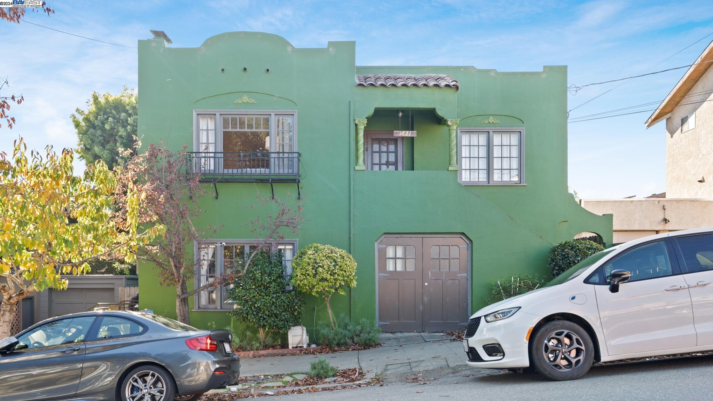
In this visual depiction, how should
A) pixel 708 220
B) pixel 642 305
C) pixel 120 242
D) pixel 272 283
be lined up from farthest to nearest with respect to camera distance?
pixel 708 220, pixel 272 283, pixel 120 242, pixel 642 305

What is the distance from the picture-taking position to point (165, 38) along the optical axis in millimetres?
14398

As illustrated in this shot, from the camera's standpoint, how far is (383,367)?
9.93m

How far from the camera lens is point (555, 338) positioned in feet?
23.4

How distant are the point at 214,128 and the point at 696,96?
1654cm

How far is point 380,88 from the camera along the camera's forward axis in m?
13.5

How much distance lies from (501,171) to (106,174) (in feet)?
29.5

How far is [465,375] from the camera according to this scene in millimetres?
8578

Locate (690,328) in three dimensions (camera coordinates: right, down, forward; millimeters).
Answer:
(4035, 1540, 6961)

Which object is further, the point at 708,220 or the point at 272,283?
the point at 708,220

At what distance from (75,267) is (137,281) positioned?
7.40 m

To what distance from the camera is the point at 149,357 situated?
7.26 metres

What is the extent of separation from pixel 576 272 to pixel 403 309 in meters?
6.26

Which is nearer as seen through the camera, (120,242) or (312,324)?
(120,242)

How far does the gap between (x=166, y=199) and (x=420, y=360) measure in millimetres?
5957

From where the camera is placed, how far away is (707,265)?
23.4 feet

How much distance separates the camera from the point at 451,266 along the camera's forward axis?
13539mm

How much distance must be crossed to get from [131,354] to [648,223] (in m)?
16.2

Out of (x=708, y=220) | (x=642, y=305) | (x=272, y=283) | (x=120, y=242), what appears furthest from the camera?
(x=708, y=220)

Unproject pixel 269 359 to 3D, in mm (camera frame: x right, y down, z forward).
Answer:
(-1717, 3160, 11445)

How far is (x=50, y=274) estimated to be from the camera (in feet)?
26.5

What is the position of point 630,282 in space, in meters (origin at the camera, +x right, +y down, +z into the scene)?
(3.37, 1.01, 7.09)
